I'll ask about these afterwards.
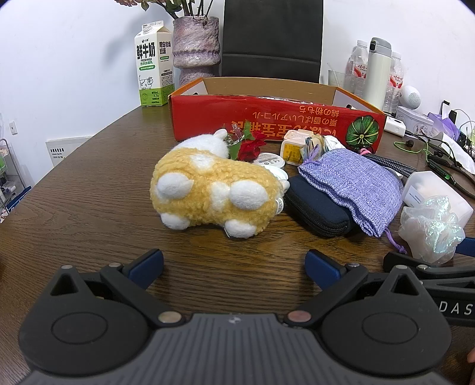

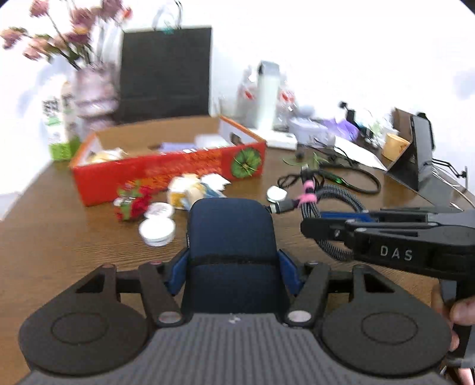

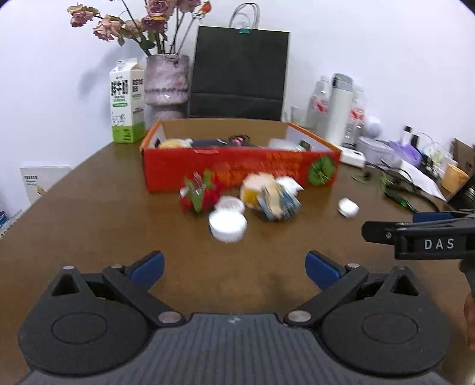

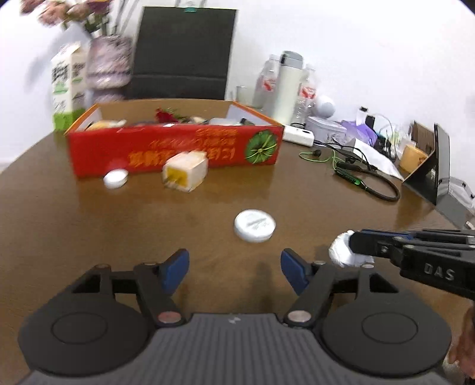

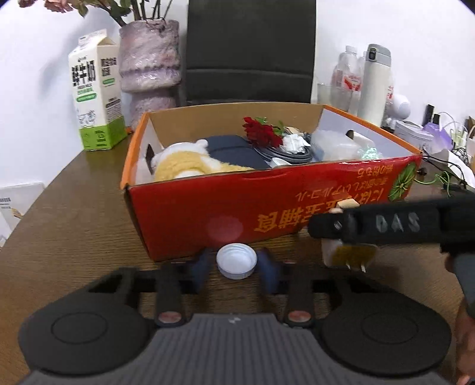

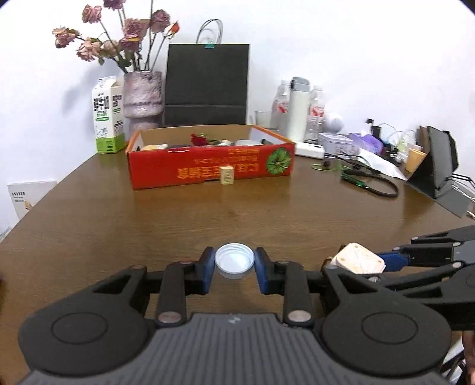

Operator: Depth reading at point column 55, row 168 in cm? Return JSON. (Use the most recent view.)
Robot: {"value_cm": 73.0}
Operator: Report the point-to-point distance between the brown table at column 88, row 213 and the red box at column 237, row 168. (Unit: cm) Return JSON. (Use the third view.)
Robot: {"value_cm": 22.7}
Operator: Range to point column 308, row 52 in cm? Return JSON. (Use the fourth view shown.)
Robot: {"value_cm": 58.6}
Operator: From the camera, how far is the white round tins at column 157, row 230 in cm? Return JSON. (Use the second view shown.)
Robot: {"value_cm": 24.8}
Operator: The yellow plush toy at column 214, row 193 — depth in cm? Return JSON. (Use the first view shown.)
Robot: {"value_cm": 15.0}
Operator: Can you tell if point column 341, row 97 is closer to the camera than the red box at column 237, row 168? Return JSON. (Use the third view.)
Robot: {"value": false}
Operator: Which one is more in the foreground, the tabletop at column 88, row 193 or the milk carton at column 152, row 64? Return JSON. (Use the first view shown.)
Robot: {"value": "tabletop"}
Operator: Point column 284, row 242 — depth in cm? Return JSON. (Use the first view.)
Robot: {"value_cm": 17.1}
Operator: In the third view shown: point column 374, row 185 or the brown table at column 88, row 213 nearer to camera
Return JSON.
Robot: {"value": "brown table at column 88, row 213"}
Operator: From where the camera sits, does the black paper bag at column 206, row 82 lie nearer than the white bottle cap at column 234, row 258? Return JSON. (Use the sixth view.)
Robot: {"value": false}
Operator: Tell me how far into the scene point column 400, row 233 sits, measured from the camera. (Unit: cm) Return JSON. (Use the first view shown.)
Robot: {"value_cm": 15.3}
